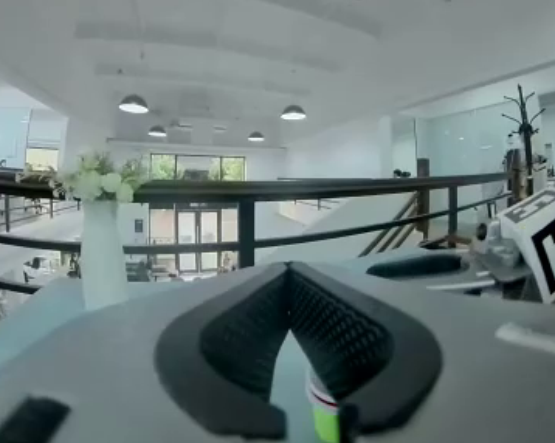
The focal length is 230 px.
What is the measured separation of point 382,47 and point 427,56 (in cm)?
106.9

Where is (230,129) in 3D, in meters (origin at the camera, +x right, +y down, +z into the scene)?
(-1.319, -2.468, 5.985)

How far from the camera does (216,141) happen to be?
604.6cm

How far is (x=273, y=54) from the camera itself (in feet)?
13.094

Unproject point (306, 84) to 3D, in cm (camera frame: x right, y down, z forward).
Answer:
(74.3, -346.0, 524.9)

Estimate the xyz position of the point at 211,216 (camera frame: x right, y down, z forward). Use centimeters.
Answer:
(-203.6, -12.2, 727.6)

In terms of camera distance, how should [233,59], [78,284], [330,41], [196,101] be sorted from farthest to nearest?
[196,101]
[233,59]
[330,41]
[78,284]

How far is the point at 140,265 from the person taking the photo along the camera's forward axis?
6.620 meters

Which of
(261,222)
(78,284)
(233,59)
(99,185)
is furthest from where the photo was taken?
(261,222)

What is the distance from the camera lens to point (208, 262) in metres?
7.504

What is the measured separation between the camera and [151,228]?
290.01 inches

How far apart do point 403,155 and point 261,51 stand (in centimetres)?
408.5

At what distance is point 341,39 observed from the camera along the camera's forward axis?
3475 mm

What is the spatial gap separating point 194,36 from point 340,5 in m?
2.780

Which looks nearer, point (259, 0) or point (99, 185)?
point (99, 185)

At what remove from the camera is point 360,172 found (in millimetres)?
4705

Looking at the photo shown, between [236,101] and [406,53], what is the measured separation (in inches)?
173.21

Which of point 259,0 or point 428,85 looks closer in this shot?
point 259,0

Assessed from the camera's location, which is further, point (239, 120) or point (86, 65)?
point (239, 120)

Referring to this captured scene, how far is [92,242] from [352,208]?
9.914ft

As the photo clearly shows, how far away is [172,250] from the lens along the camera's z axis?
0.828 meters

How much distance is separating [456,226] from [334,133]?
433.5 cm

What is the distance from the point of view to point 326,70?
14.786ft
